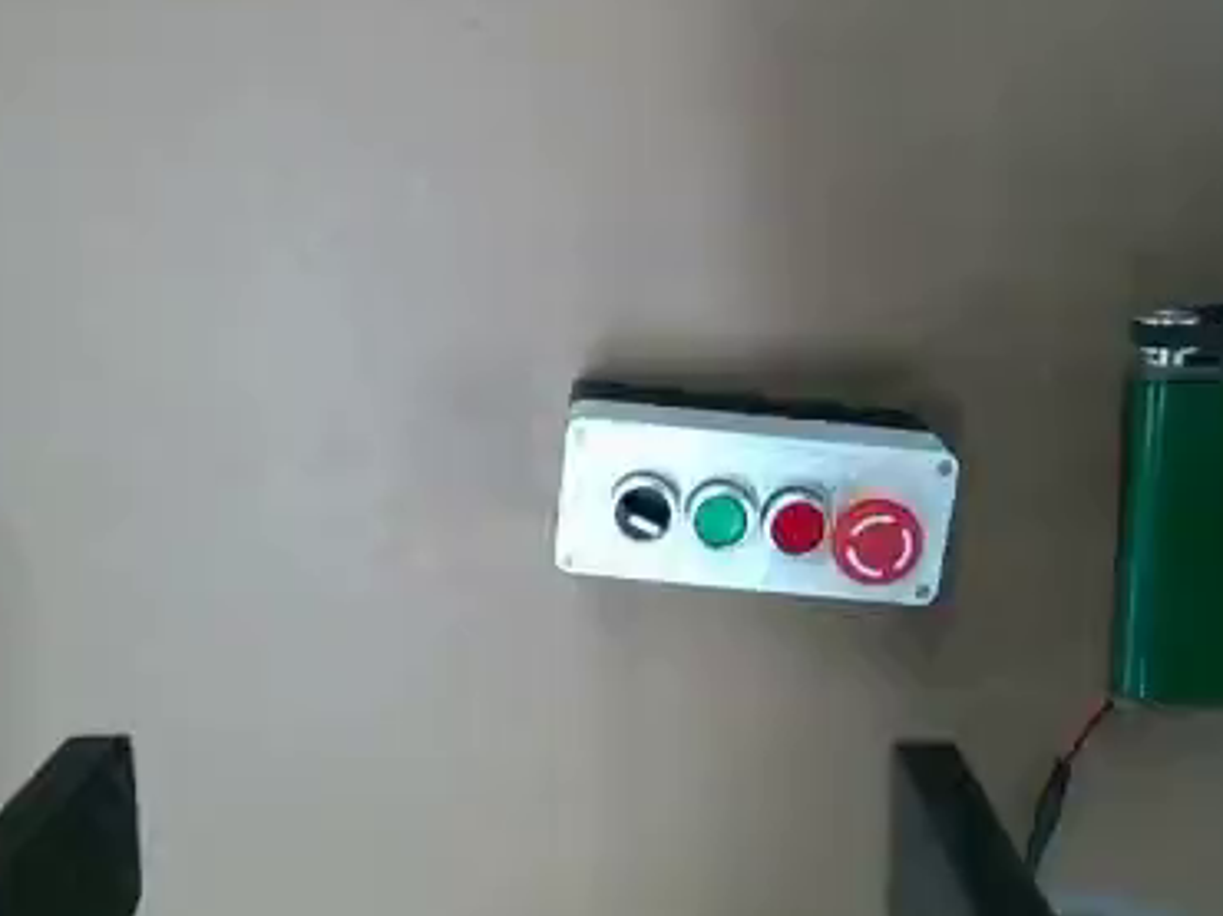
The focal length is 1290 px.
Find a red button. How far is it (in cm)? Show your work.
Pixel: (874, 534)
Edges: (834, 542), (920, 542)
Apparent size = 920 - 834 = 86 px
Physical size ≈ 3.6 cm
Distance from the camera = focal length * physical size / apparent size = 1290 * 3.6 / 86 = 54.0 cm
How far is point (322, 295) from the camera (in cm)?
60.4
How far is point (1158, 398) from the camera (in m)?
0.552
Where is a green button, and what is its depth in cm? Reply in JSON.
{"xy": [722, 517], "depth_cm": 54.8}
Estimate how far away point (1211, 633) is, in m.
0.572
